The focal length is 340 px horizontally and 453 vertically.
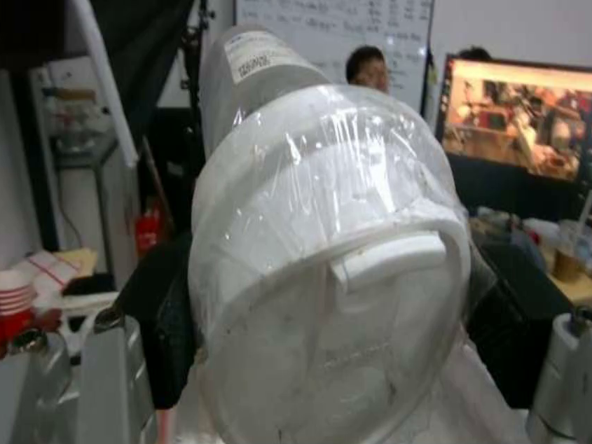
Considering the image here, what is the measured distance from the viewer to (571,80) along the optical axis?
1.03m

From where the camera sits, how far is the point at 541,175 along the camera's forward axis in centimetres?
112.2

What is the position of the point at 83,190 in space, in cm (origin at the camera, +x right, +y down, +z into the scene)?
(-93.9, -10.4, 150.4)

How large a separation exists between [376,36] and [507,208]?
1584mm

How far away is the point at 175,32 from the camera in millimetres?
1118

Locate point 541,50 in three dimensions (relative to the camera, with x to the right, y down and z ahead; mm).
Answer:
(2048, -1074, 2752)

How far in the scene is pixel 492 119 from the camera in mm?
1150

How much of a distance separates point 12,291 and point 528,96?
1.57 meters

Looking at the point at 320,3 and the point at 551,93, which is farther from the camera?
the point at 320,3

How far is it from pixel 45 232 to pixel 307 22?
1.81 meters

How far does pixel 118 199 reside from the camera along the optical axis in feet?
6.24

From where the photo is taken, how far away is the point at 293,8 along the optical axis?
2.26 m

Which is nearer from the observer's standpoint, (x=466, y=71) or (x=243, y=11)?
(x=466, y=71)

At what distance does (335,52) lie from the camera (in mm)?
2396

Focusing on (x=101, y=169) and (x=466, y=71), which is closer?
(x=466, y=71)

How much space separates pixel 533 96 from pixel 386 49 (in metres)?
1.54

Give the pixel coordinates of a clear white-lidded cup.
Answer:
(328, 273)

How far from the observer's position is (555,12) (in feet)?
8.82
